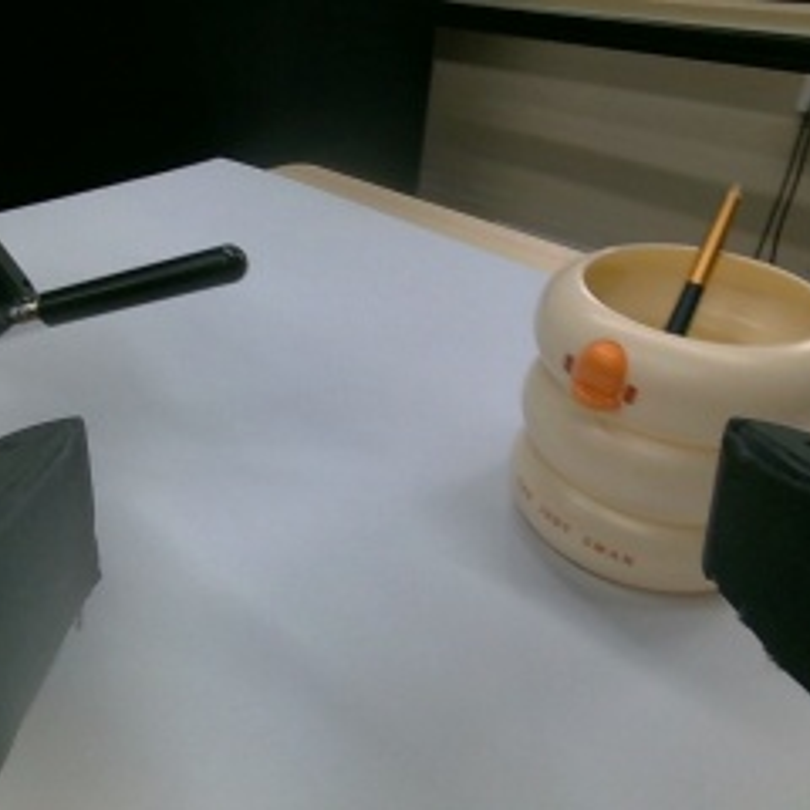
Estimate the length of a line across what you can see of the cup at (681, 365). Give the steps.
Real span ≈ 12.7 cm
Opposite edges: (552, 545), (757, 260)
Span in the image = √((757 - 552)² + (545 - 260)²) = 351 px
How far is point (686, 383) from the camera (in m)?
0.210
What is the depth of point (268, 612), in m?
0.253
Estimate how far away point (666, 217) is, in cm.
145.7
